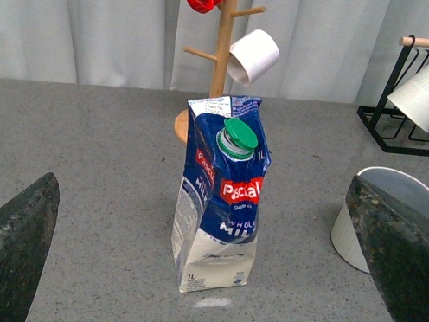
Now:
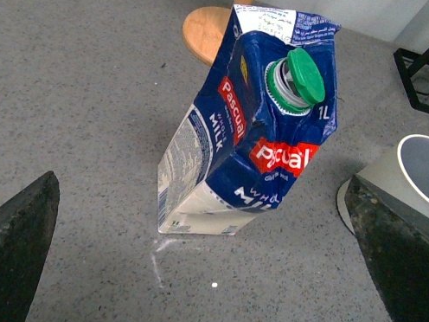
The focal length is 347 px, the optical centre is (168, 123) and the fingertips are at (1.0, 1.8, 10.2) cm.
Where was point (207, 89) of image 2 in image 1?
[189, 161]
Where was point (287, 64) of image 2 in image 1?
[226, 128]
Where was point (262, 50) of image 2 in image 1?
[210, 124]
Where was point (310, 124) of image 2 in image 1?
[254, 164]
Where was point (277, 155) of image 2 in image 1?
[240, 191]
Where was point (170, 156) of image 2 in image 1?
[177, 224]
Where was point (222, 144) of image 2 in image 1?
[207, 197]
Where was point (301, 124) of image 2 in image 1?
[249, 166]
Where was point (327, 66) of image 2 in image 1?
[256, 125]
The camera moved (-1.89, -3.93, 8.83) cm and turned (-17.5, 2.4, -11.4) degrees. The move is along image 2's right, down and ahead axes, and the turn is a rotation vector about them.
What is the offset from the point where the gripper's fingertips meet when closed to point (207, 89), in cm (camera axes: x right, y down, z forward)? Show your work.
Same point in image 1: (189, 161)
Lens distortion: small
With the camera's turn undone = (189, 161) rotated by (17.5, -2.4, 11.4) degrees = (177, 57)
Disparity in y = 57 - 89 = -32 px
Pixels from centre = 57 - 123 = -66 px
Depth = (focal length × move down - pixels from centre × move ahead) / disparity = (347 × (-3.93) - (-66) × 8.83) / (-32) = (-1363.71 - (-582.78)) / (-32) = -780.93 / (-32) = 24.4 cm
Right of the camera = (x - centre x) × depth / focal length = (207 - 168) × 24.4 / 347 = 2.7 cm
Down from the camera = (y - centre y) × depth / focal length = (89 - 123) × 24.4 / 347 = -2.4 cm
From the fingertips = (right, down, depth) - fingertips = (2.7, -2.4, 24.4) - (1.0, 1.8, 10.2) = (1.7, -4.2, 14.2) cm
Between the fingers? no
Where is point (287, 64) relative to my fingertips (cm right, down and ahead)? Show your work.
Same point in image 1: (226, 128)
Lens distortion: small
With the camera's turn undone = (226, 128) rotated by (17.5, -2.4, 11.4) degrees = (222, 31)
Disparity in x = 222 - 287 = -65 px
Pixels from centre = 222 - 168 = 54 px
Depth = (focal length × move right - pixels from centre × move ahead) / disparity = (347 × (-1.89) - 54 × 8.83) / (-65) = (-655.83 - 476.82) / (-65) = -1132.65 / (-65) = 17.4 cm
Right of the camera = (x - centre x) × depth / focal length = (287 - 168) × 17.4 / 347 = 6.0 cm
Down from the camera = (y - centre y) × depth / focal length = (64 - 123) × 17.4 / 347 = -3.0 cm
From the fingertips = (right, down, depth) - fingertips = (6.0, -3.0, 17.4) - (1.0, 1.8, 10.2) = (5.0, -4.8, 7.2) cm
Between the fingers? no
